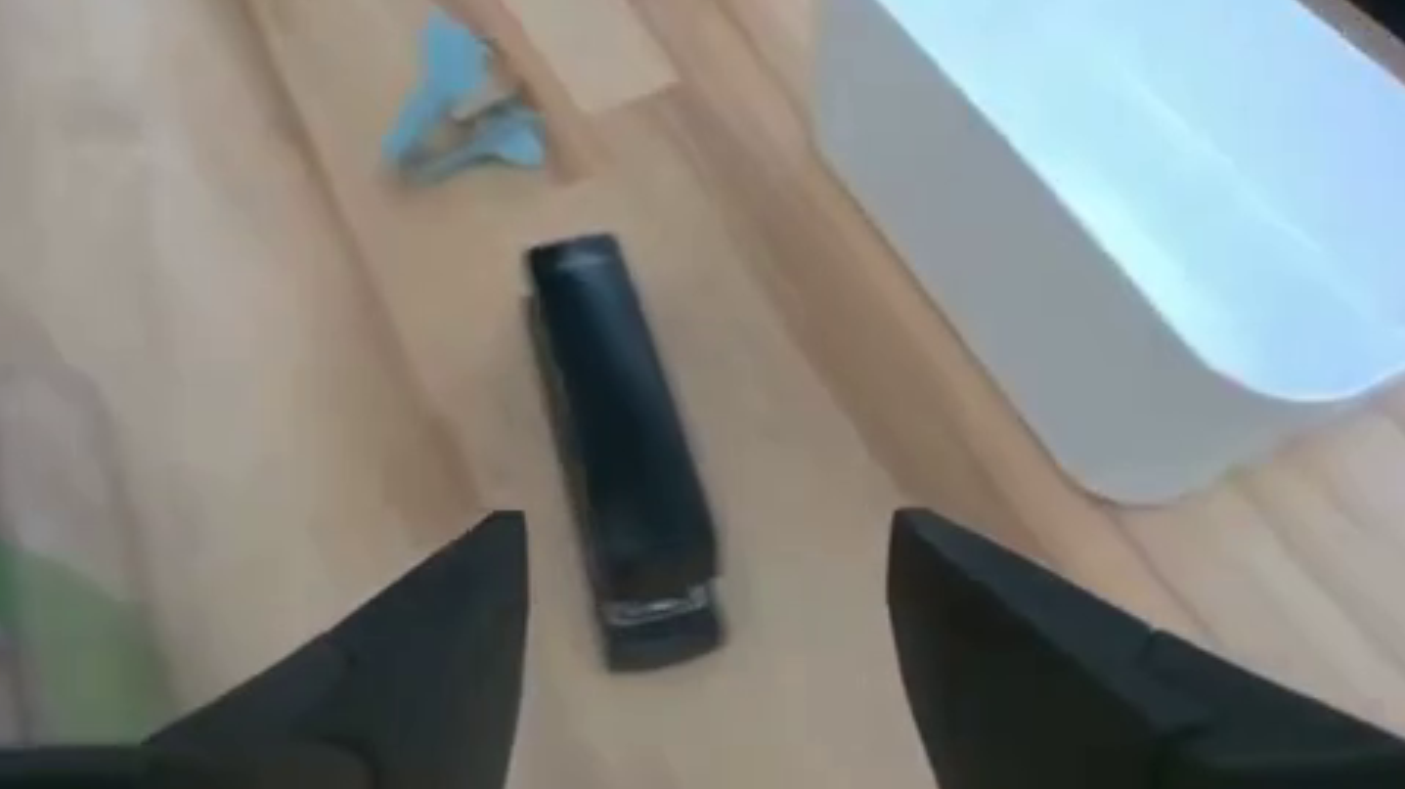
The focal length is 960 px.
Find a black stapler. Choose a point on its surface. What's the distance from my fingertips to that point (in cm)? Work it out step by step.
Where the fingertips would meet: at (717, 550), depth ≈ 10.9 cm
Black stapler: at (637, 497), depth ≈ 21.6 cm
Ahead = object depth - fingertip depth = 21.6 - 10.9 = 10.7 cm
Right of the fingertips ≈ -0.8 cm
Down from the fingertips ≈ 0.6 cm
Straight-line distance = sqrt(ahead^2 + right^2 + down^2) = sqrt(10.7^2 + (-0.8)^2 + 0.6^2) = 10.7 cm
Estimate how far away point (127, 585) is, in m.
0.267
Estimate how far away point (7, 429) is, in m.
0.293
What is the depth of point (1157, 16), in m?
0.333
